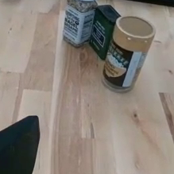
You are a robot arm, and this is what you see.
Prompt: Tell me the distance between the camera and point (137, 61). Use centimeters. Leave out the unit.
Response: 37.6

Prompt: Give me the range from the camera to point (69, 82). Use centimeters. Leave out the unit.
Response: 42.3

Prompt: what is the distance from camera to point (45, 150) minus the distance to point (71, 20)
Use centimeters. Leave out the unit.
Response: -12.7

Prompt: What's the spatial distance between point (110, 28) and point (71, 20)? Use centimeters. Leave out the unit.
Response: 7.7

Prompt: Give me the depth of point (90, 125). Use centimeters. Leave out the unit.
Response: 37.0

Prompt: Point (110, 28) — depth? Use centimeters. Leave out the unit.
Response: 42.4

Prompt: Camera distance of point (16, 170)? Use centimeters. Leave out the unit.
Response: 8.4

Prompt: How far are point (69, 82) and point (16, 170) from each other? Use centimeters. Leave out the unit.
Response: 34.1

